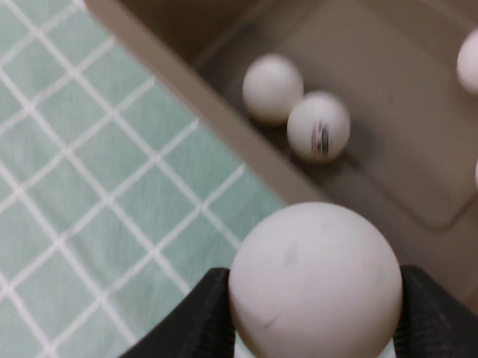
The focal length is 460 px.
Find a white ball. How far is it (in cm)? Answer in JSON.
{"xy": [316, 277], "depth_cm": 9.7}
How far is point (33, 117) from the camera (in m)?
0.311
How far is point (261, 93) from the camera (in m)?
0.272
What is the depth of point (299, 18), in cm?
32.0
